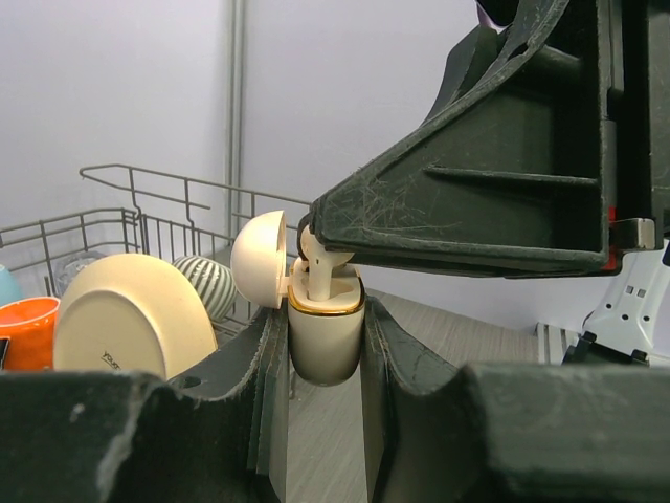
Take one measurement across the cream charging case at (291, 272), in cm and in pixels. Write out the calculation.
Actual size ≈ 5.2 cm
Edge pixels: (253, 218), (357, 364)
Apparent size = √((357 − 253)² + (364 − 218)²) = 179 px
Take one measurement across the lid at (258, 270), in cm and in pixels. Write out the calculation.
Actual size ≈ 2.5 cm
Edge pixels: (258, 216), (258, 304)
Apparent size = 304 − 216 = 88 px
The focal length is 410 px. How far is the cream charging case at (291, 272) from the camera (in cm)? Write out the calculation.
Distance = focal length × actual size ÷ apparent size = 410 × 5.2 ÷ 179 = 11.9 cm
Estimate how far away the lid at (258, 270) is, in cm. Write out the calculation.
Distance = focal length × actual size ÷ apparent size = 410 × 2.5 ÷ 88 = 11.6 cm
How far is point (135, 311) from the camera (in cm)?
33.8
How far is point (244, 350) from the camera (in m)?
0.092
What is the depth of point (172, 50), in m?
0.744
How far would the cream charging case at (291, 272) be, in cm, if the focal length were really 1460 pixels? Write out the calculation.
Distance = focal length × actual size ÷ apparent size = 1460 × 5.2 ÷ 179 = 42.4 cm
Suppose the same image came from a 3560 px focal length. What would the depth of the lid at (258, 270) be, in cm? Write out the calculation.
Distance = focal length × actual size ÷ apparent size = 3560 × 2.5 ÷ 88 = 101.1 cm
